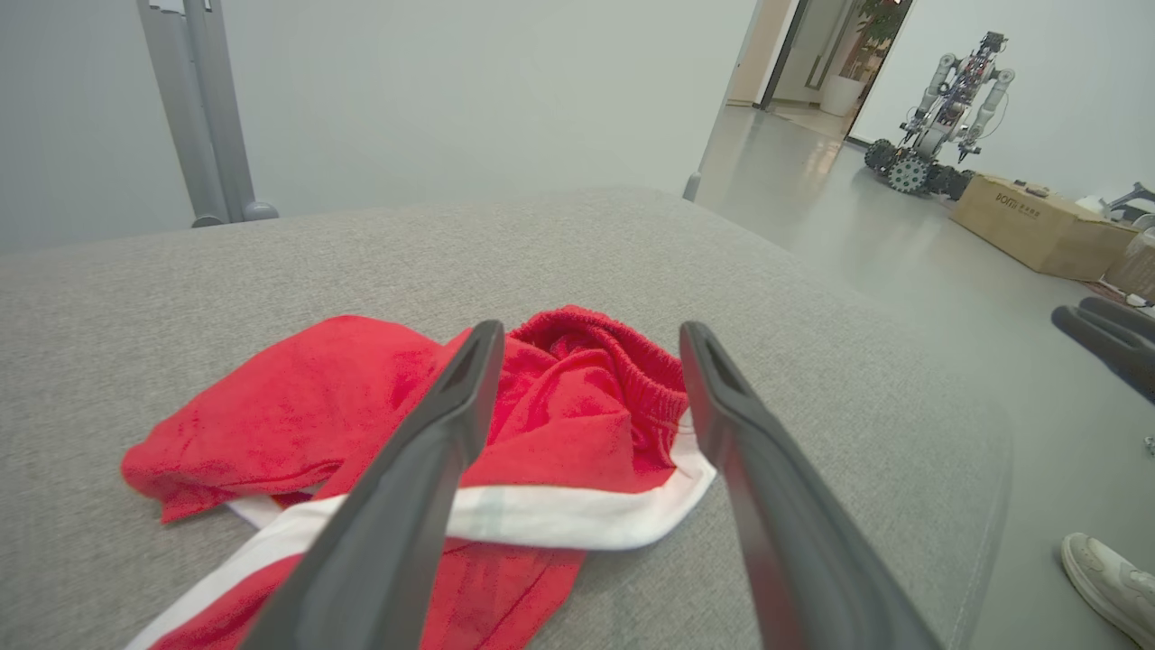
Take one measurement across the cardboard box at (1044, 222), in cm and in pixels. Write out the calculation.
Real size ≈ 29.9 cm
Endpoints: (1025, 265), (1057, 196)
Apparent size = √((1057 − 1025)² + (265 − 196)²) = 76 px
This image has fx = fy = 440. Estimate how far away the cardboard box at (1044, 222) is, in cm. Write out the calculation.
Distance from the camera = focal length × real size / apparent size = 440 × 29.9 / 76 = 173.1 cm
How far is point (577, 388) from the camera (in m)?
0.169
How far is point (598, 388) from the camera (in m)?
0.176
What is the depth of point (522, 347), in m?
0.188
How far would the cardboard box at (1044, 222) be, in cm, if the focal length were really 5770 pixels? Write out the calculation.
Distance from the camera = focal length × real size / apparent size = 5770 × 29.9 / 76 = 2270.0 cm
